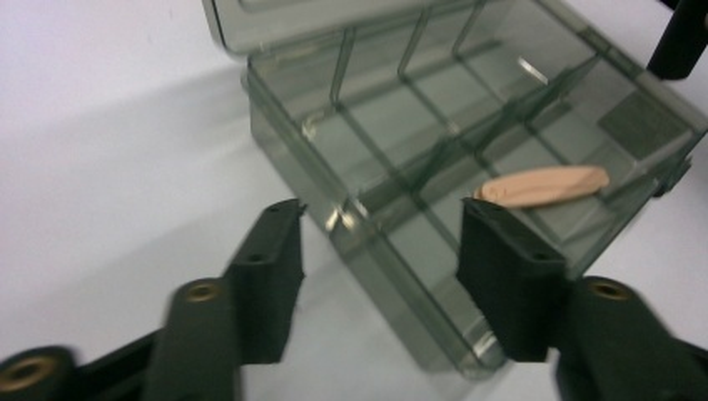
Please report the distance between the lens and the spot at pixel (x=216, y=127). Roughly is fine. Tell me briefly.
Roughly 16cm from the viewpoint.

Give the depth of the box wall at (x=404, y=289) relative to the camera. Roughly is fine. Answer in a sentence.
Its depth is about 11cm.

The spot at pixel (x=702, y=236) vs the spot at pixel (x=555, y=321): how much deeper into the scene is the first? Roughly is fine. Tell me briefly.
Around 14cm, I think.

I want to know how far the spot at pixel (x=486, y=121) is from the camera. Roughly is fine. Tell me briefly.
About 15cm from the camera.

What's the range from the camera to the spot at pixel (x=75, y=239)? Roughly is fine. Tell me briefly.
13cm or so.

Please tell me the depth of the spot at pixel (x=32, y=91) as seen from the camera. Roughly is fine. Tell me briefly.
Roughly 15cm.

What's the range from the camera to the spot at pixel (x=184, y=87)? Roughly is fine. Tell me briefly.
Estimated at 17cm.

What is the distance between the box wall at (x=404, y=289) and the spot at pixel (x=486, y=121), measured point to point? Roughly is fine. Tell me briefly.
9cm

